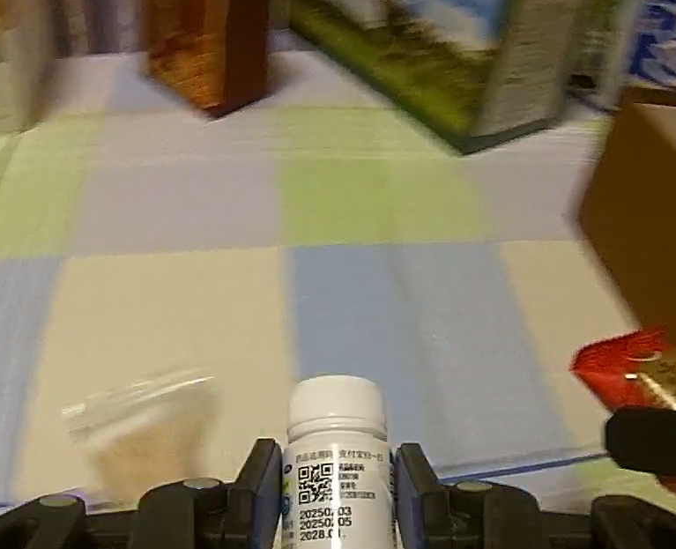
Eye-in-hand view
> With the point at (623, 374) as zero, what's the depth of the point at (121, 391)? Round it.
5 inches.
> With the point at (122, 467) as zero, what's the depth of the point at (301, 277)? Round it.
5 inches.
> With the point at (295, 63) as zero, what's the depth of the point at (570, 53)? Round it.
-4 inches.
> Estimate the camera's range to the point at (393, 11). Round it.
21 inches.
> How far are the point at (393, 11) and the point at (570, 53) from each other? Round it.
6 inches.
